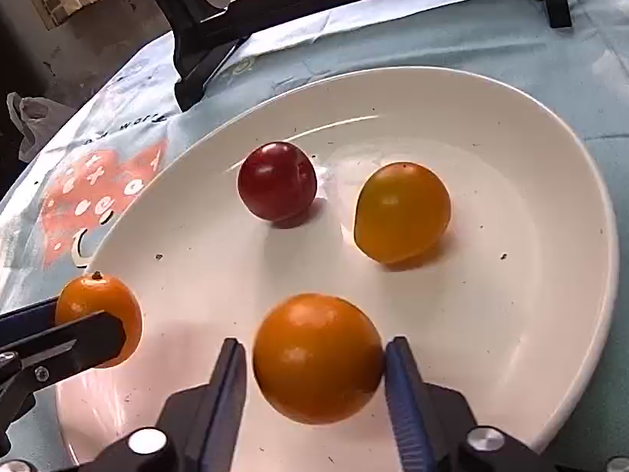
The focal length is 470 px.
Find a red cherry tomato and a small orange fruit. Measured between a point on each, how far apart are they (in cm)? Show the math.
Red cherry tomato: pixel (276, 184), depth ~ 22.4 cm
Small orange fruit: pixel (318, 353), depth ~ 10.9 cm
Gap in the image plane ~ 5.6 cm
Depth gap = 22.4 - 10.9 = 11.5 cm
Straight-line distance = sqrt(gap in the image plane**2 + depth gap**2) = sqrt(5.6**2 + 11.5**2) = 12.8 cm
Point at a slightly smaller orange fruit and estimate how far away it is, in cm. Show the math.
Pixel: (403, 211)
Edge pixels: (402, 162), (402, 261)
Size in pixels = 261 - 162 = 99 px
Real size ~ 3.9 cm
Distance from the camera = focal length * real size / size in pixels = 470 * 3.9 / 99 = 18.5 cm
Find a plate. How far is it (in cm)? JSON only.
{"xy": [506, 319], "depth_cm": 16.0}
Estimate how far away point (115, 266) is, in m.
0.255
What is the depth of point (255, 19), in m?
0.426
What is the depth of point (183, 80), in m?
0.435
